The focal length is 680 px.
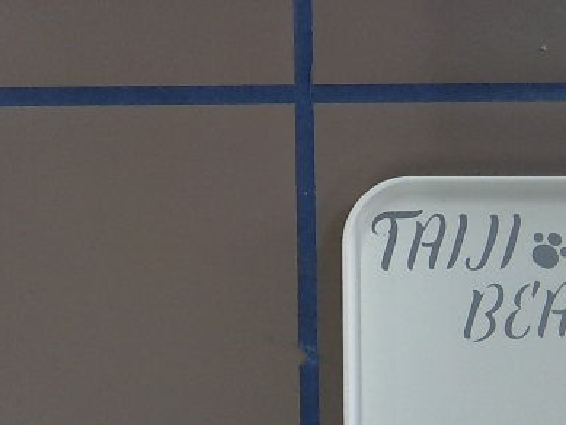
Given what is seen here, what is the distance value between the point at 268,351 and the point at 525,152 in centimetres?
17.2

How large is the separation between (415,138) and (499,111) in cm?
4.8

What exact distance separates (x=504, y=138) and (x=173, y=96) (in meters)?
0.18

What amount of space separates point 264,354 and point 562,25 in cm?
23.6

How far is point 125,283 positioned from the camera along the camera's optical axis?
349 mm

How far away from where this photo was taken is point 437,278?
360mm

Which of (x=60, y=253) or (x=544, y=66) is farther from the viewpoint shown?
(x=544, y=66)

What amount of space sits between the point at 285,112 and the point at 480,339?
0.516ft

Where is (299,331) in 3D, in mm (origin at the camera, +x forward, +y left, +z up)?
(355, -8, -62)

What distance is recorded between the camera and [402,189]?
353mm

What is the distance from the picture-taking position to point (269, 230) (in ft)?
1.17

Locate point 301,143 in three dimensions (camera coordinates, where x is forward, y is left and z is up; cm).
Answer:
(35.7, -1.0, 3.6)

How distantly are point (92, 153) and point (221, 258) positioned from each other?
8.7 cm

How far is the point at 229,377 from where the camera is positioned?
35.2 cm

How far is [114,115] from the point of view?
13.76 inches

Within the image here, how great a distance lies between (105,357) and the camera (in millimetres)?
347

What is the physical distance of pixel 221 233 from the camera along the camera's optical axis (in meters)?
0.35

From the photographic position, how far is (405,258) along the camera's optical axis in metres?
0.36

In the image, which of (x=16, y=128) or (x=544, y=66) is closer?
(x=16, y=128)

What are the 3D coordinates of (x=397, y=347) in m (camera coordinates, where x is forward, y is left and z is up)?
(0.357, -0.060, -0.070)
